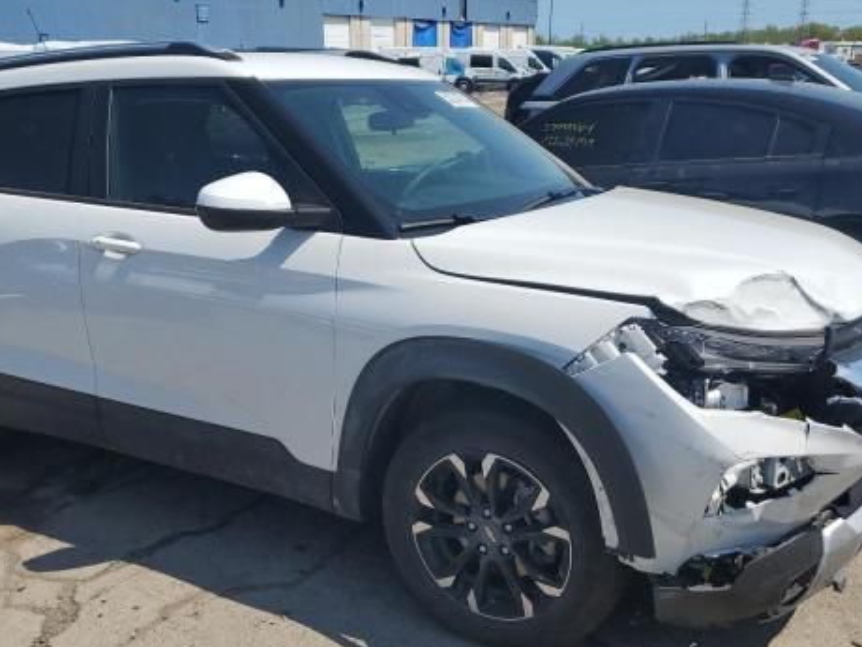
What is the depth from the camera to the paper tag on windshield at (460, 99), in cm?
420.7
